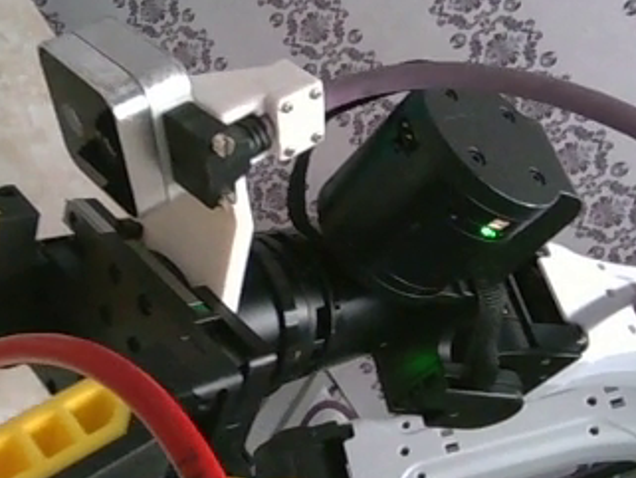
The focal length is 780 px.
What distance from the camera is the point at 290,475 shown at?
20.18 inches

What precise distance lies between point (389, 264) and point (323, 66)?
55.1 centimetres

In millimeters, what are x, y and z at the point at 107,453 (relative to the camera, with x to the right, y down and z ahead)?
(-48, 49, 174)

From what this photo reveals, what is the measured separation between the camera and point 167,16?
0.806m

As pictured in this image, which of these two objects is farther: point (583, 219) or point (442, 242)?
point (583, 219)

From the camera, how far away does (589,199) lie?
0.747 metres

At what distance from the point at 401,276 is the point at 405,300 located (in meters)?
0.013

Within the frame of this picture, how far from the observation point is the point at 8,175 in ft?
1.989

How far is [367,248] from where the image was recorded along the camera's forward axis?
257 mm

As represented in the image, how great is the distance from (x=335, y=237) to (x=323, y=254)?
0.033 feet

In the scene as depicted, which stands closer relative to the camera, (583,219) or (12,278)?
(12,278)

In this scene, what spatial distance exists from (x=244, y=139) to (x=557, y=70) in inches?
23.32

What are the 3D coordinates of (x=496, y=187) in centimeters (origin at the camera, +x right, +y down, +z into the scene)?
(5.1, -1.5, 23.0)

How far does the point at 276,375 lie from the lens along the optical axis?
0.255 m

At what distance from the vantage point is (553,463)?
0.497m

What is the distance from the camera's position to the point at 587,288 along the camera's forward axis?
362 mm

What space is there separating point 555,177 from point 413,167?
5.0 centimetres

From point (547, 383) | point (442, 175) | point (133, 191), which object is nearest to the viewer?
point (133, 191)

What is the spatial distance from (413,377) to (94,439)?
150mm

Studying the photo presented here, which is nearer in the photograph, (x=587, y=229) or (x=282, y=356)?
(x=282, y=356)

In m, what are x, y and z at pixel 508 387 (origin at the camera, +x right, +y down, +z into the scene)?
(0.073, 0.057, 0.308)

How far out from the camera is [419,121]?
237 mm

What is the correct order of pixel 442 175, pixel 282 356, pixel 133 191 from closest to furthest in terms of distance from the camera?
pixel 133 191
pixel 442 175
pixel 282 356
